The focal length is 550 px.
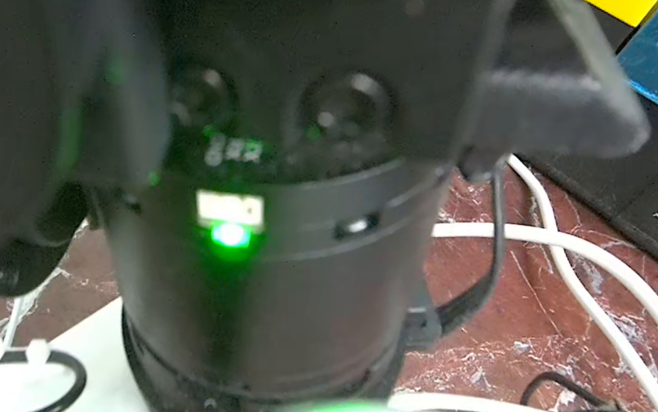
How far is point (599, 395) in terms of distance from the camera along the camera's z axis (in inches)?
15.48

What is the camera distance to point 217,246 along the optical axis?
6.6cm

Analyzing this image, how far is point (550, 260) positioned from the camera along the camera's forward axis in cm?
45.6

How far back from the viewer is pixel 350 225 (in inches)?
2.60

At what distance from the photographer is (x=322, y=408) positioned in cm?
9.6

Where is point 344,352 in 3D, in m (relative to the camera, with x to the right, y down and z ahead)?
(0.001, 0.020, 0.089)

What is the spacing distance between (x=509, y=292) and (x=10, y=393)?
34.8 cm

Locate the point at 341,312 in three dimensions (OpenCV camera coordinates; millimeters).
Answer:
(1, 13, 79)

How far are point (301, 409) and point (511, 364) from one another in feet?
1.01

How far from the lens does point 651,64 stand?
1.365ft

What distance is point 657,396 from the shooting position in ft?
1.35

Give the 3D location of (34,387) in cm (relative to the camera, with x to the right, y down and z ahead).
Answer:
(-7.6, 4.5, 13.2)

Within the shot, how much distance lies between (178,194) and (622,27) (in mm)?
422

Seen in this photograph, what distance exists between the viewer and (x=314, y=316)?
0.256 ft

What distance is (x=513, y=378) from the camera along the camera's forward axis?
37.7 centimetres
